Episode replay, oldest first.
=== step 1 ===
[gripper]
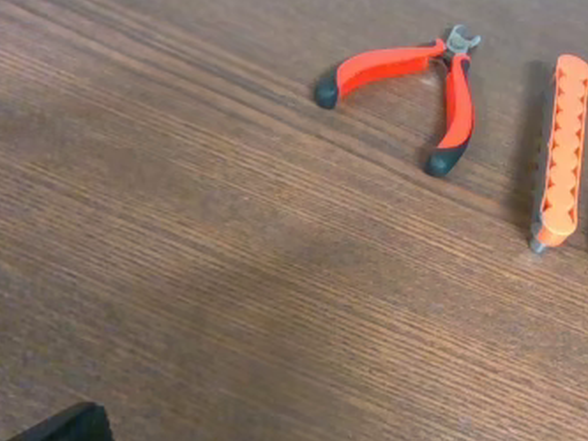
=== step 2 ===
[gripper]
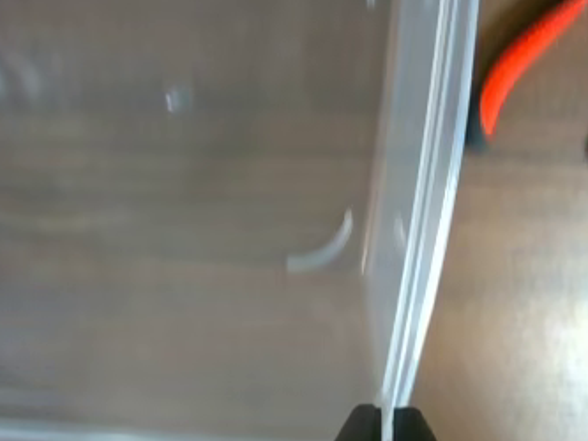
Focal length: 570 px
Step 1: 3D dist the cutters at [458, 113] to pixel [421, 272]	0.087 meters
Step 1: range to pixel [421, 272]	0.231 meters
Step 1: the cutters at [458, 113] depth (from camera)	0.270 meters
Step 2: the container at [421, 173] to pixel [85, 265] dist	0.162 meters
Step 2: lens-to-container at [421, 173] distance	0.246 meters
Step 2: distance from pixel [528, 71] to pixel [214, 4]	0.129 meters
